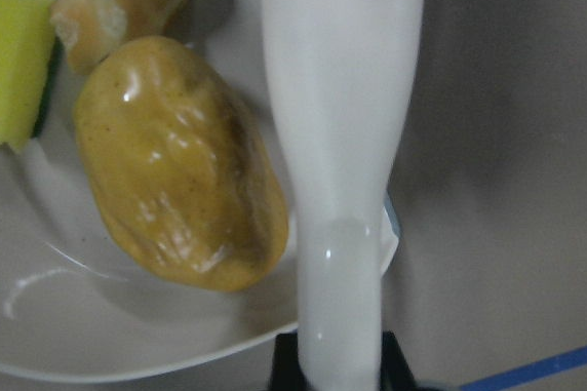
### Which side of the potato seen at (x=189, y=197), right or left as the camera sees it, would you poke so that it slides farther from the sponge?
left

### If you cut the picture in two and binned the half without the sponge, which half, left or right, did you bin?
right

